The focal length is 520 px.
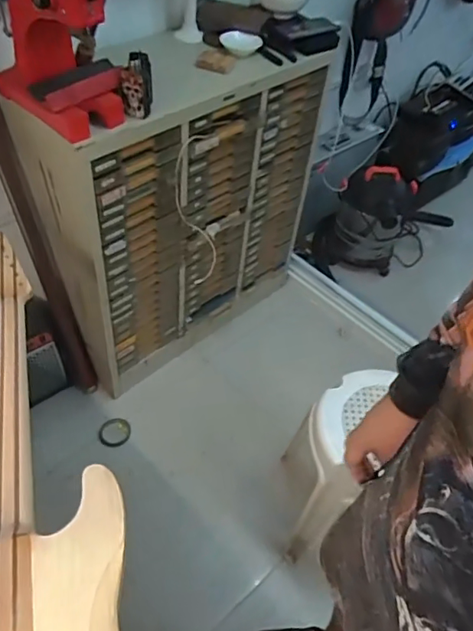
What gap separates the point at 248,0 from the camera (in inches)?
56.53

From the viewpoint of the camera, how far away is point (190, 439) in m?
1.575

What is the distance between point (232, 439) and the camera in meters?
1.598

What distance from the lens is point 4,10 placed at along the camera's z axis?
102.0cm

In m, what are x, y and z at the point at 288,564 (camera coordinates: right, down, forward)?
(0.137, 0.653, 1.371)

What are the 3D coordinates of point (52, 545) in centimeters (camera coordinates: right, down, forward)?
(-21.2, 26.5, 59.2)

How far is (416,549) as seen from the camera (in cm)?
34.2

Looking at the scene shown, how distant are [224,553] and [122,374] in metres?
0.584

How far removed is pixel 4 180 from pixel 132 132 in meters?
0.402

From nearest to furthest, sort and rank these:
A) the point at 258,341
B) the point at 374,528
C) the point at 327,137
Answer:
the point at 374,528 < the point at 258,341 < the point at 327,137

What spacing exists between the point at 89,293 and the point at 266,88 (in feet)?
2.227

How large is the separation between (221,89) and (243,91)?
0.230ft

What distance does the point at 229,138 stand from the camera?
1259mm

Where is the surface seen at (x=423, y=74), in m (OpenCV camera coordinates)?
(0.852, -1.097, 2.444)

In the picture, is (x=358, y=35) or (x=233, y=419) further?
(x=358, y=35)

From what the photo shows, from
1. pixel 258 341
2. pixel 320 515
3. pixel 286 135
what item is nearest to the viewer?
pixel 320 515

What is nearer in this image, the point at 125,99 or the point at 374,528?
the point at 374,528

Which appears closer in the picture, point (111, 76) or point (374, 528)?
point (374, 528)

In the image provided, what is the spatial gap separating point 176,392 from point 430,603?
1.370 m

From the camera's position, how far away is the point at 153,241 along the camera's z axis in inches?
51.36

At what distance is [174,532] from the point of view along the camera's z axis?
1.365 metres

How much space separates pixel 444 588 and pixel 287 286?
1.652m

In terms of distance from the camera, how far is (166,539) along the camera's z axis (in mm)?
1348
